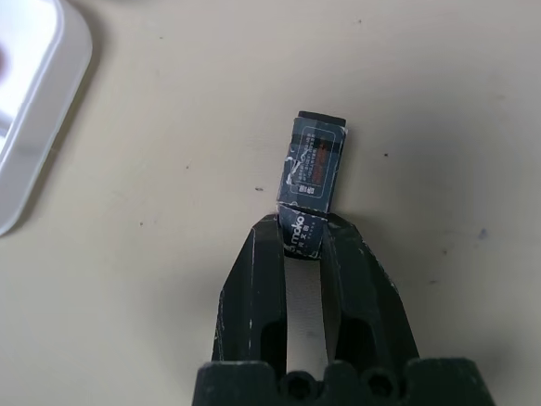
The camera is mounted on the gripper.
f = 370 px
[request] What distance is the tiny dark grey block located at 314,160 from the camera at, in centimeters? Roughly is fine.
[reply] 11 centimeters
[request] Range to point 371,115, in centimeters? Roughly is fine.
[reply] 12 centimeters
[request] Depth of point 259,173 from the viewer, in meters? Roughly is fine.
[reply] 0.12 meters
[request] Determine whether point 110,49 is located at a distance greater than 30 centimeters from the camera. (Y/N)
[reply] N
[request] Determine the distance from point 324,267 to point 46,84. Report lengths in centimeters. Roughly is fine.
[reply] 10 centimeters
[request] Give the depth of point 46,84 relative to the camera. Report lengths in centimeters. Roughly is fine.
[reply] 11 centimeters
